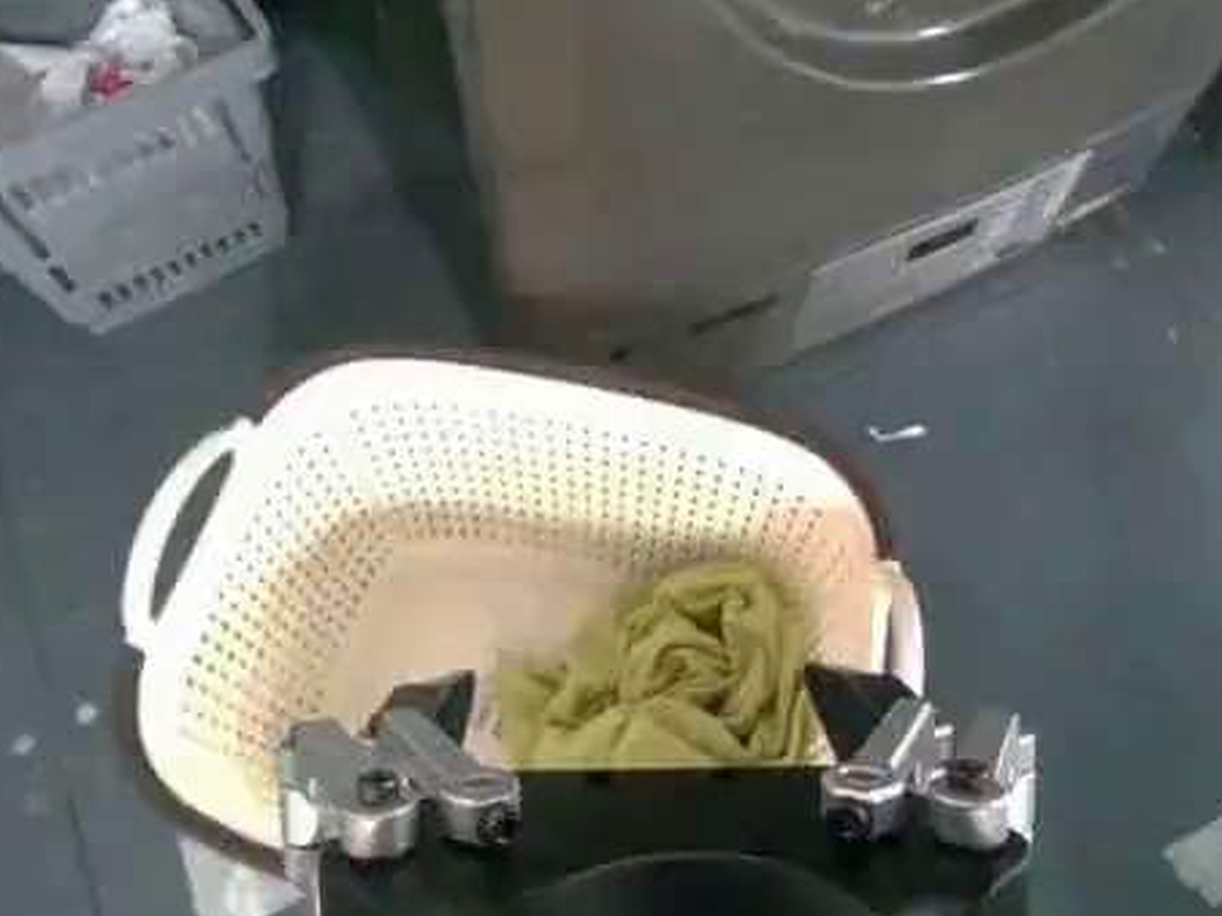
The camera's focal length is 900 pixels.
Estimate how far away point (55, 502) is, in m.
0.692
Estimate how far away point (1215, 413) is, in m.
0.735
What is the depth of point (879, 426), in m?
0.735
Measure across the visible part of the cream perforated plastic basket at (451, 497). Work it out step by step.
Actual span ≈ 37.9 cm
Edge pixels: (133, 645), (840, 478)
Span in the image = √((840 − 133)² + (645 − 478)²) = 726 px
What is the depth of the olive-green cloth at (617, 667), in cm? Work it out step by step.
Actual span ≈ 21.0 cm
Edge pixels: (493, 672), (805, 660)
Span in the image = √((805 − 493)² + (672 − 660)²) = 312 px
Distance from the camera = focal length × actual span / span in the image = 900 × 21.0 / 312 = 60.6 cm
